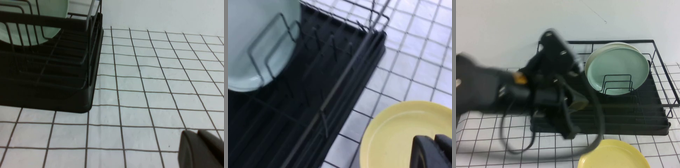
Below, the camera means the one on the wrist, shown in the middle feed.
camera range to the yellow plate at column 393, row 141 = 15.2 inches.
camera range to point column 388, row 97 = 17.5 inches.
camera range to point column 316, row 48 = 19.0 inches.
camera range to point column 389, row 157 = 14.7 inches.
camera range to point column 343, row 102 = 16.4 inches.
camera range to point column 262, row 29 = 14.7 inches.
